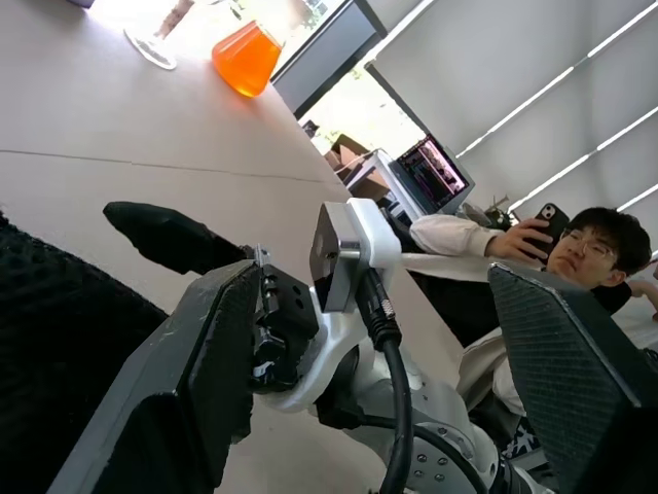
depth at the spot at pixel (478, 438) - 255 millimetres
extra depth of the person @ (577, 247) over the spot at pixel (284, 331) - 754 millimetres
